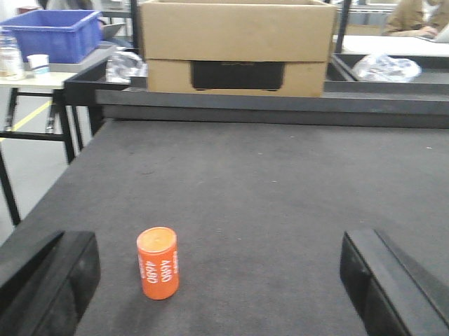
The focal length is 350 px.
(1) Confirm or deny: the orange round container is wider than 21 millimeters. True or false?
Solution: true
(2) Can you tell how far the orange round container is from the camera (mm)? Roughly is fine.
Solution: 418
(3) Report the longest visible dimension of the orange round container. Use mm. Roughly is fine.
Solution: 88
